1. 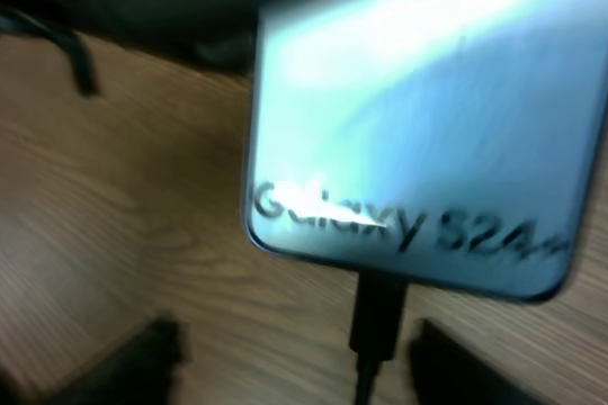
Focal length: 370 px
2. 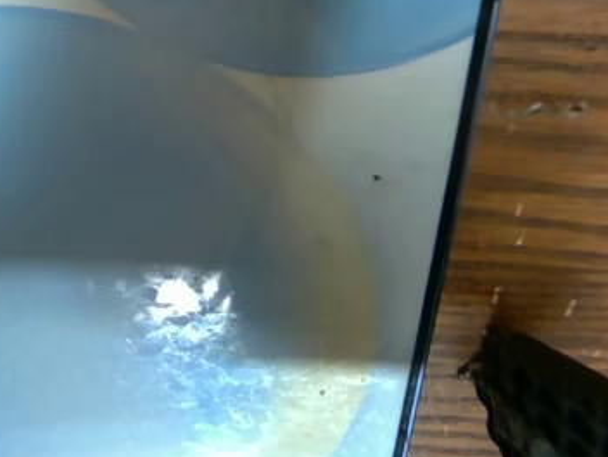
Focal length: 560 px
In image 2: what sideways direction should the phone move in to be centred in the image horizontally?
right

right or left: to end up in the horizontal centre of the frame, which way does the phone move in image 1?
left

